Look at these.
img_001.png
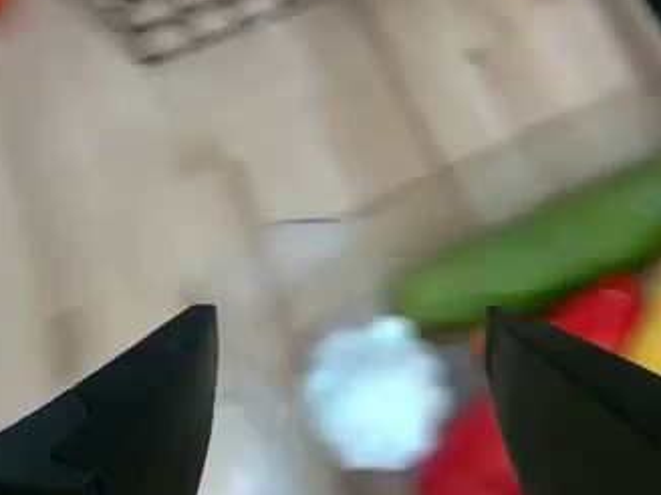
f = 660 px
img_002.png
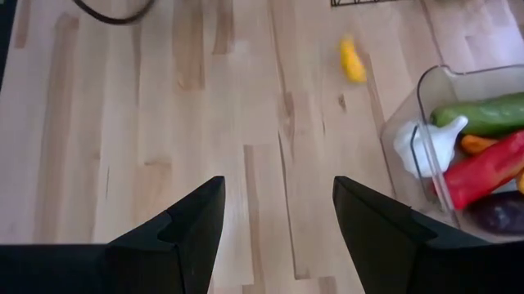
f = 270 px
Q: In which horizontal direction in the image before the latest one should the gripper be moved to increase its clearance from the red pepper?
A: Left.
